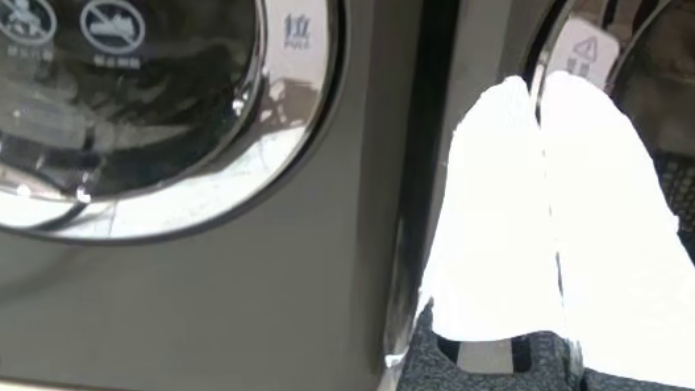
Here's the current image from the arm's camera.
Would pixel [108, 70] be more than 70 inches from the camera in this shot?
no
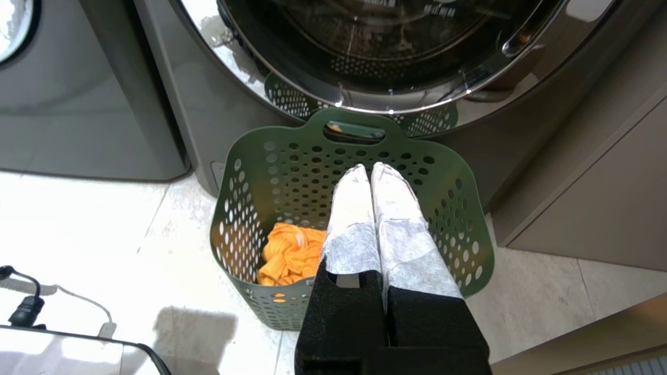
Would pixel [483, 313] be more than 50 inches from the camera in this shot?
no
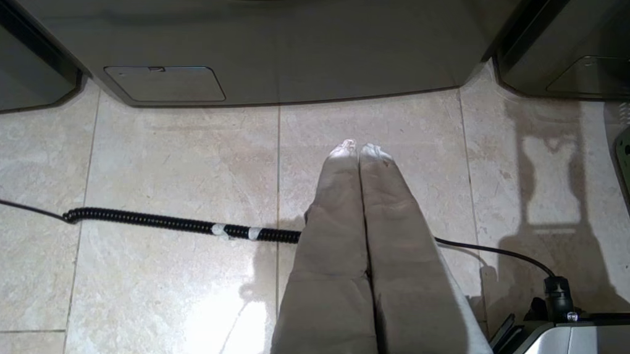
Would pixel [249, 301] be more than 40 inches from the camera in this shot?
no
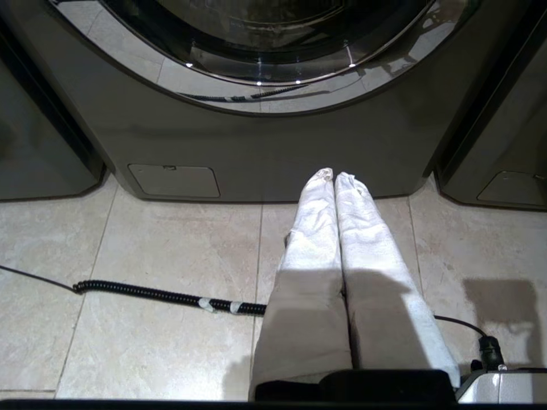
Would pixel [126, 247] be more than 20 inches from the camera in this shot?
yes
